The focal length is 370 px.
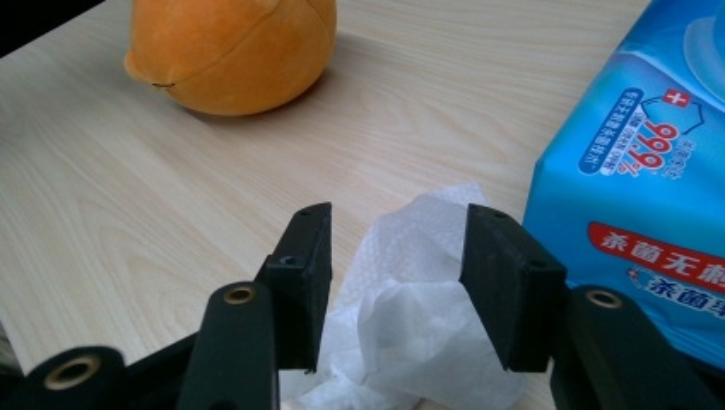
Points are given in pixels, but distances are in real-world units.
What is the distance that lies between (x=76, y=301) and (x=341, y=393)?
166mm

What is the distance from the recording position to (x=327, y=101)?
26.4 centimetres

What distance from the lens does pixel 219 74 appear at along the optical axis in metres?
0.22

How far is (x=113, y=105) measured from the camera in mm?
328

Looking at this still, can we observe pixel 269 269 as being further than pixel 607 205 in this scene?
No

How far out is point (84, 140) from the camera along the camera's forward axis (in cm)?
30.2

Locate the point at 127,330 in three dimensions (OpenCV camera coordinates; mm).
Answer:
(-118, 63, 186)

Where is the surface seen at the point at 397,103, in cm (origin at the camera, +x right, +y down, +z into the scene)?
(2.4, -6.8, 24.6)

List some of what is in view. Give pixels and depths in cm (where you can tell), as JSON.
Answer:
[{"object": "plush toy", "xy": [229, 46], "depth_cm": 20.8}, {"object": "crumpled wipe", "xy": [419, 316]}, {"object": "wet-wipe pack", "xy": [636, 197], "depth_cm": 10.4}]

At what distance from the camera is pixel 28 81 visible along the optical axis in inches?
15.58

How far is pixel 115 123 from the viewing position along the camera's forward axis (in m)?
0.31

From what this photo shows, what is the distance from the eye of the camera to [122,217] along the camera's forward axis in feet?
0.78

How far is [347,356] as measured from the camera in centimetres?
14.5

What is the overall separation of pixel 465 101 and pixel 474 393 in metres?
0.17

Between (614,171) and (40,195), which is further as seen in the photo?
(40,195)

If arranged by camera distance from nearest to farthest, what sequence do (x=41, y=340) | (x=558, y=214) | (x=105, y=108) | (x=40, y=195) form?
(x=558, y=214)
(x=41, y=340)
(x=40, y=195)
(x=105, y=108)

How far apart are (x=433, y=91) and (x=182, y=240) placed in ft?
0.60

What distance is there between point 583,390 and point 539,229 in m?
0.07
